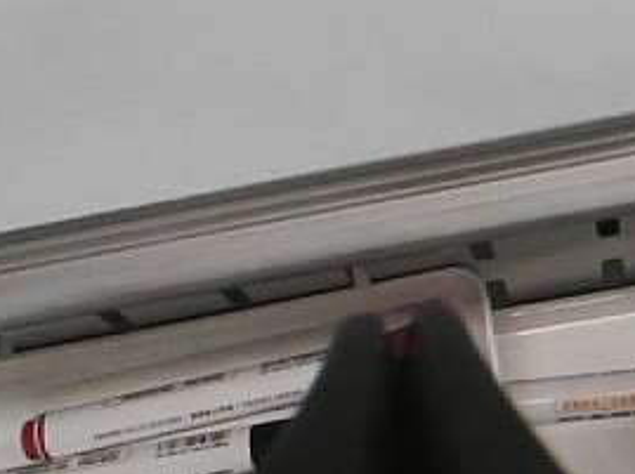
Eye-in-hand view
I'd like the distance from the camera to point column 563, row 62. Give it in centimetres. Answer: 20.9 cm
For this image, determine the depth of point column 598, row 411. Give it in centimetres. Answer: 37.5 cm
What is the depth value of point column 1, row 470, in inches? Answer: 15.5 in
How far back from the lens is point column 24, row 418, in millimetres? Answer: 401 mm
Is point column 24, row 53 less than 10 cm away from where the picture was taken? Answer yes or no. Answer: No
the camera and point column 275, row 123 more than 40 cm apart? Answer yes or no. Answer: No
